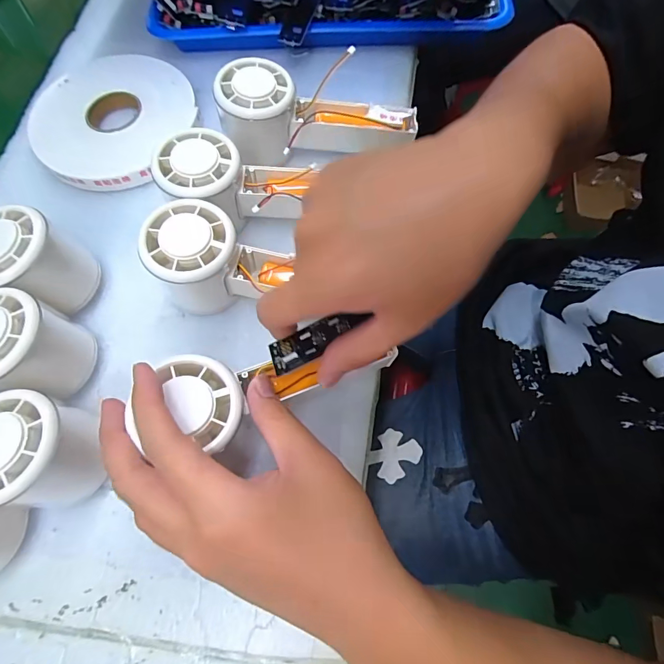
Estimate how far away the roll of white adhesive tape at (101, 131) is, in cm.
34.8
